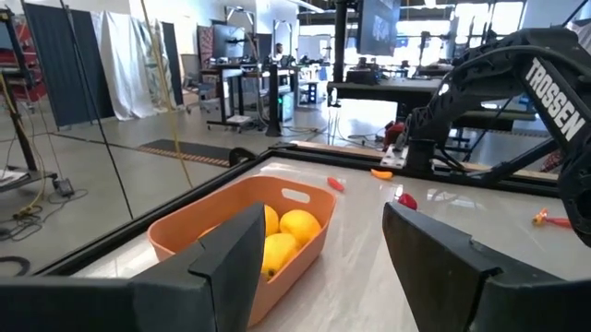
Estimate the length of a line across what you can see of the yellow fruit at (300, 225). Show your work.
Physical size ~ 5.0 cm
Opposite edges: (284, 215), (315, 235)
Apparent size = sqrt((315 - 284)**2 + (235 - 215)**2) = 37 px
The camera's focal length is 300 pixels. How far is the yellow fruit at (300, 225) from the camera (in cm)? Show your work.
Depth = focal length * physical size / apparent size = 300 * 5.0 / 37 = 40.5 cm
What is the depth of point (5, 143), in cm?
320.0
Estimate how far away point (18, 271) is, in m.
1.62
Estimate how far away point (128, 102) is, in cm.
516.3
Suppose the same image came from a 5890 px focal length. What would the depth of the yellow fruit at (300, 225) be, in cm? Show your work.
Depth = focal length * physical size / apparent size = 5890 * 5.0 / 37 = 795.9 cm
